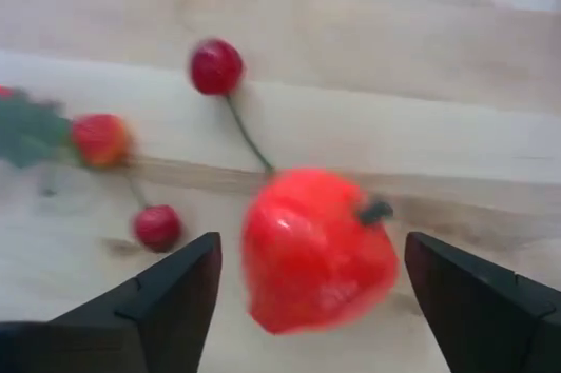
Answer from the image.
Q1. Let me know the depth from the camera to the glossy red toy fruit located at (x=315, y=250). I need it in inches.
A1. 4.6 inches

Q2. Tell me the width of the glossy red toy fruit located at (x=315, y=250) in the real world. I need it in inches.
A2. 2.2 inches

